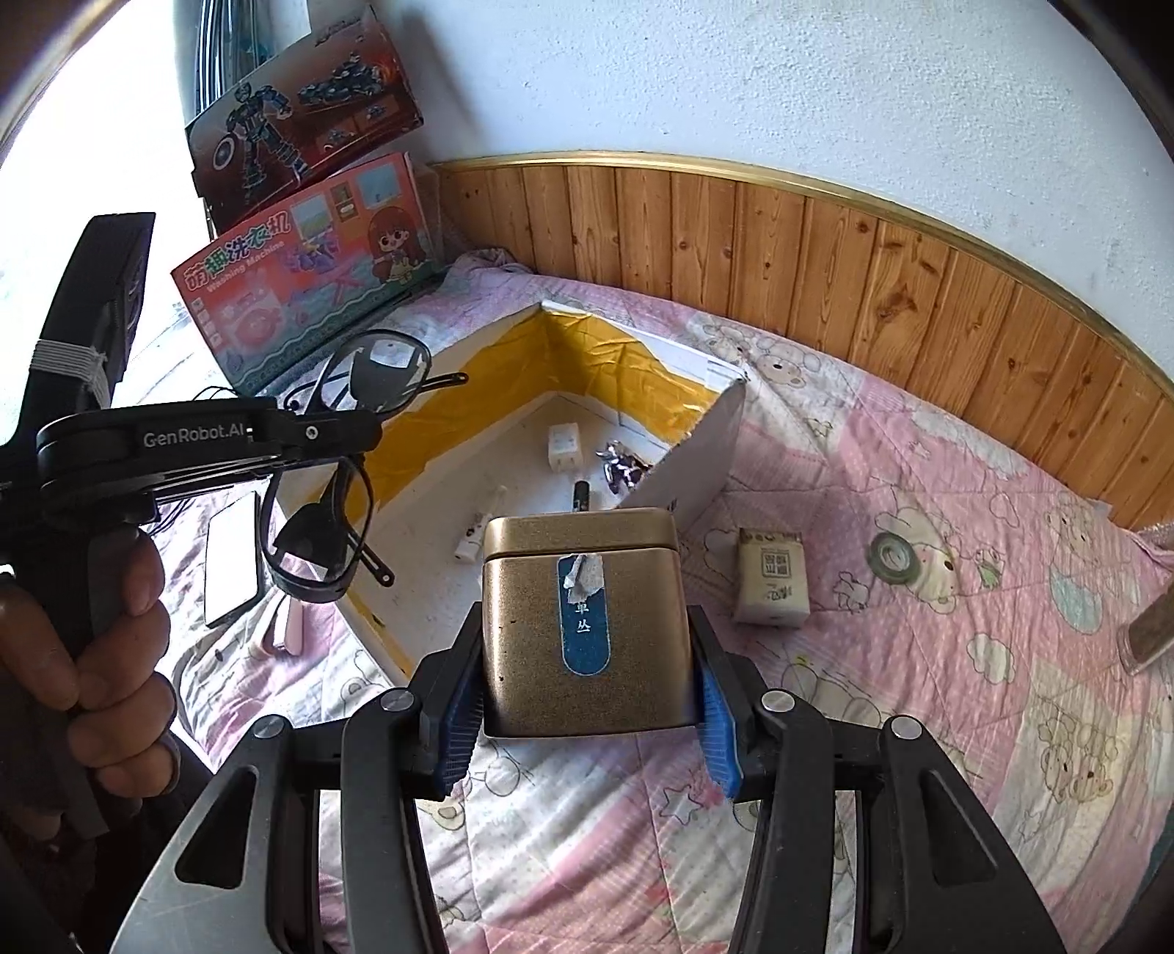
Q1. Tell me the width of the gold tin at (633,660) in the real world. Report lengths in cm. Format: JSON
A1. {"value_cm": 4.3}

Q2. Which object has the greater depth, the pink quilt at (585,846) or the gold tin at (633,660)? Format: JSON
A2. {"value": "pink quilt"}

